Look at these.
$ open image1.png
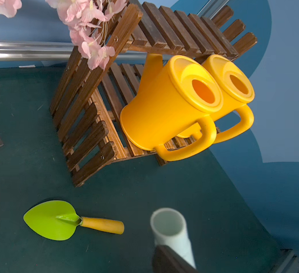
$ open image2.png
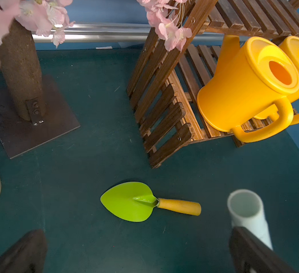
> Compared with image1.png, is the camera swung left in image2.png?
yes
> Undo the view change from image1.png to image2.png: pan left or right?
right
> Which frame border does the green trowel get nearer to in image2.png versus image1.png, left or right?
right
